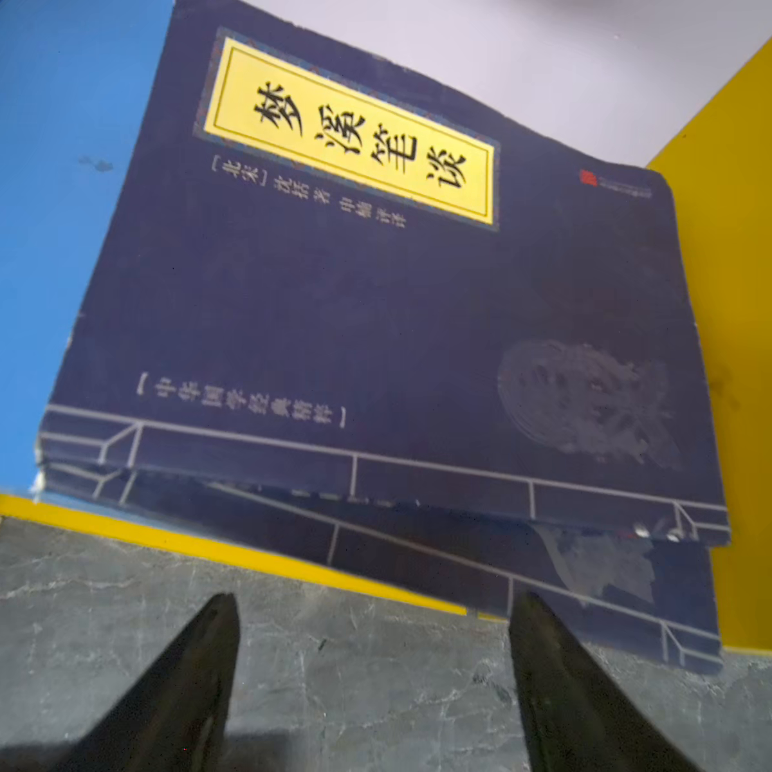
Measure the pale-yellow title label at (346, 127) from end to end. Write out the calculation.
Actual size ≈ 9.2 cm
Edge pixels: (212, 83), (493, 176)
Apparent size = √((493 - 212)² + (176 - 83)²) = 296 px
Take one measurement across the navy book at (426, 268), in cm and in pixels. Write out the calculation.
Actual size ≈ 18.5 cm
Edge pixels: (110, 227), (689, 302)
Apparent size = √((689 - 110)² + (302 - 227)²) = 584 px
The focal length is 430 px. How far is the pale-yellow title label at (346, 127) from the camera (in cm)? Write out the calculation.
Distance from the camera = focal length · actual size / apparent size = 430 · 9.2 / 296 = 13.4 cm
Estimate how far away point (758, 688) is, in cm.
29.7
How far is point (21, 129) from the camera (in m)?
0.135
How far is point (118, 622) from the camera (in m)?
0.211
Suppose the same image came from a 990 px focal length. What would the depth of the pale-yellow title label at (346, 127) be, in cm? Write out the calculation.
Distance from the camera = focal length · actual size / apparent size = 990 · 9.2 / 296 = 30.8 cm
